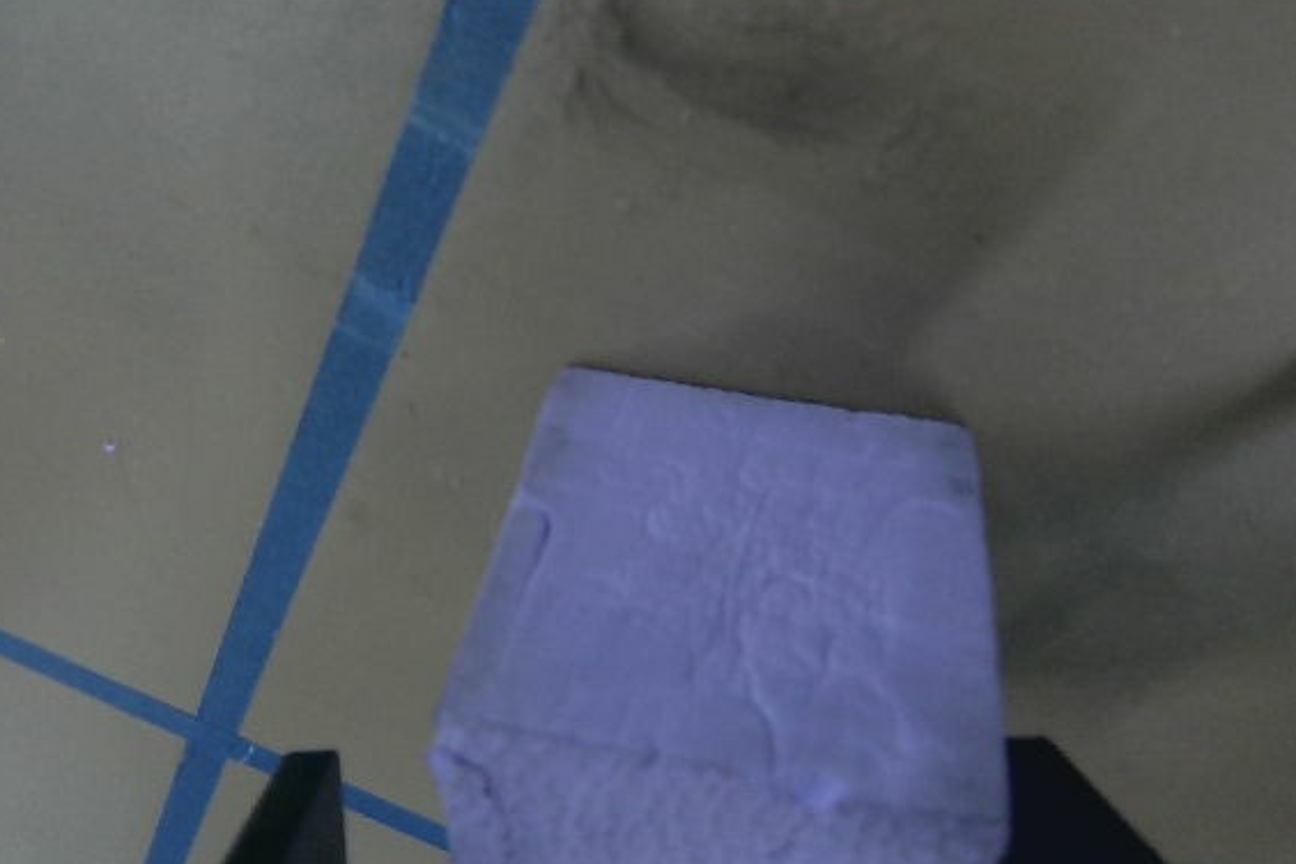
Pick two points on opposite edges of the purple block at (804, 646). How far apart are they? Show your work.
True span ≈ 5.8 cm
Edge pixels: (460, 646), (996, 646)
Apparent span = 996 - 460 = 536 px
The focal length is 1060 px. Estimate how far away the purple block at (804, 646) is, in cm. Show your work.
Distance from the camera = focal length * true span / apparent span = 1060 * 5.8 / 536 = 11.5 cm
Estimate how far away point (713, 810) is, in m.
0.105
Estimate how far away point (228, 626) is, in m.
0.213
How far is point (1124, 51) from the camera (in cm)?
11.6
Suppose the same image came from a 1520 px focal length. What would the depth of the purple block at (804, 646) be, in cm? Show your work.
Distance from the camera = focal length * true span / apparent span = 1520 * 5.8 / 536 = 16.4 cm
